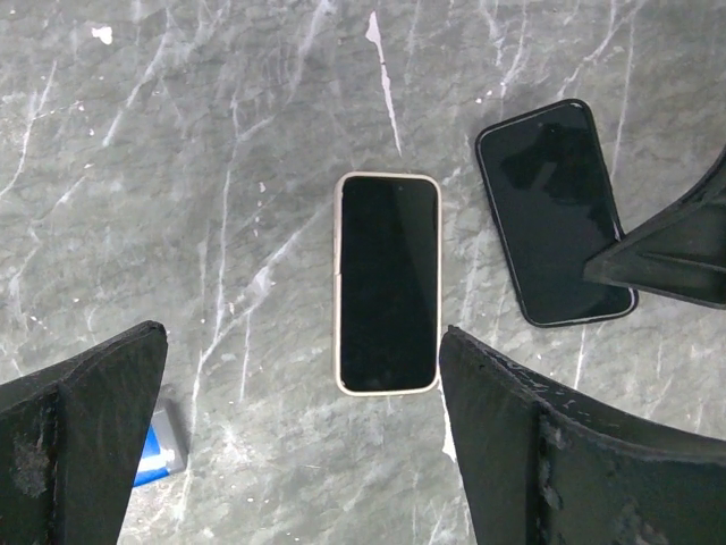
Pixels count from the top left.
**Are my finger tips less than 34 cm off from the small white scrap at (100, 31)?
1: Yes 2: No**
1

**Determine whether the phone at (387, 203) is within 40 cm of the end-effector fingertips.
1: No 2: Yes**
2

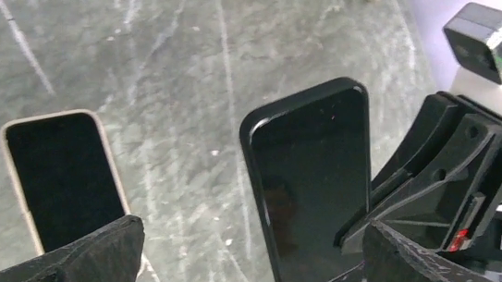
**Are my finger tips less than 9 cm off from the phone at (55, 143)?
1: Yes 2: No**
2

